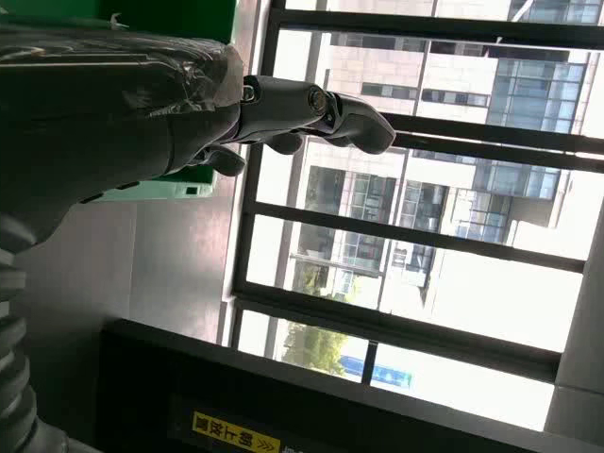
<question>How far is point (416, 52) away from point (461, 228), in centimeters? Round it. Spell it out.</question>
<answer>One hundred fifteen centimetres.</answer>
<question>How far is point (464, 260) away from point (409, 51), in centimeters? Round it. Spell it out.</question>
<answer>One hundred thirty-seven centimetres.</answer>
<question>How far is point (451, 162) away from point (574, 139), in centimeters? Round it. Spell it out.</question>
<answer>Sixty-six centimetres.</answer>
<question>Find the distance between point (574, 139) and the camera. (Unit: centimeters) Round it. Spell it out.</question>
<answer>Two hundred thirty-nine centimetres.</answer>
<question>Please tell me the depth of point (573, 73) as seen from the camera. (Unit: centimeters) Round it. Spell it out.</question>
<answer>Two hundred thirty-seven centimetres.</answer>
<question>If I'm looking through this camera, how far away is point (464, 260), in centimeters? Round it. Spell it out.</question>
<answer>Two hundred sixty-three centimetres.</answer>
